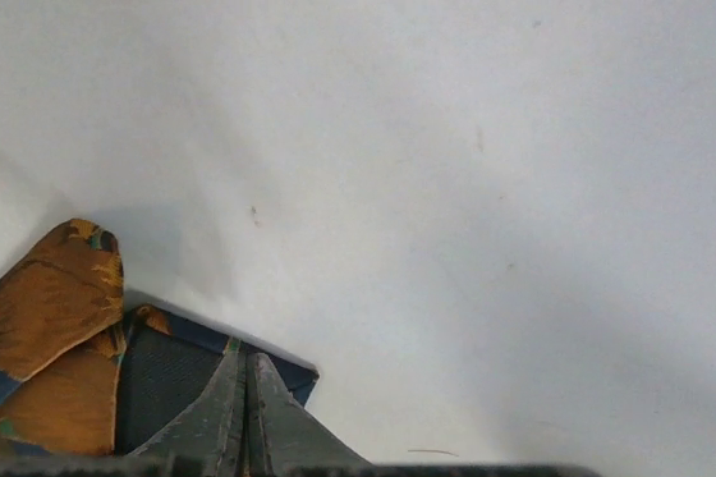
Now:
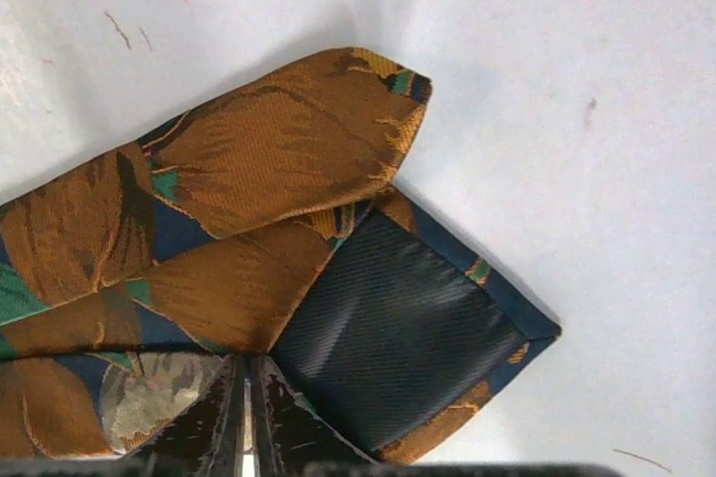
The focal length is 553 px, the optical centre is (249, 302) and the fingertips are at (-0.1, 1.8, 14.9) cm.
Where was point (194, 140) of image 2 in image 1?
out of view
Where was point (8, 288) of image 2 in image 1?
out of view
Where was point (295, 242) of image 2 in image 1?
[91, 365]
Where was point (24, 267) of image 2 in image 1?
out of view
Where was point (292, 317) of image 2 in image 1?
[116, 420]
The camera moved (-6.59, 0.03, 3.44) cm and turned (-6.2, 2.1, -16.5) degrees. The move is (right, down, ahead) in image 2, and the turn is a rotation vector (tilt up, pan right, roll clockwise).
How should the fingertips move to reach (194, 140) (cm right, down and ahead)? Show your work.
Same point in image 1: out of view, so can't triangulate
Estimated depth ≈ 12.8 cm
Right of the camera = (x − centre x) × depth ÷ focal length = (194 − 249) × 12.8 ÷ 553 = -1.3 cm
Down from the camera = (y − centre y) × depth ÷ focal length = (140 − 302) × 12.8 ÷ 553 = -3.7 cm
Offset = (right, down, depth) − fingertips = (-1.3, -3.7, 12.8) − (-0.1, 1.8, 14.9) = (-1.2, -5.5, -2.1) cm
Would the fingertips close on that exact spot? no
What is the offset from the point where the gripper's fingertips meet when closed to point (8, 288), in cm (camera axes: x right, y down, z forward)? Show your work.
Same point in image 1: out of view, so can't triangulate
Estimated depth ≈ 15.0 cm
Right of the camera = (x − centre x) × depth ÷ focal length = (8 − 249) × 15.0 ÷ 553 = -6.5 cm
Down from the camera = (y − centre y) × depth ÷ focal length = (288 − 302) × 15.0 ÷ 553 = -0.4 cm
Offset = (right, down, depth) − fingertips = (-6.5, -0.4, 15.0) − (-0.1, 1.8, 14.9) = (-6.4, -2.2, 0.1) cm
Would the fingertips close on that exact spot? no
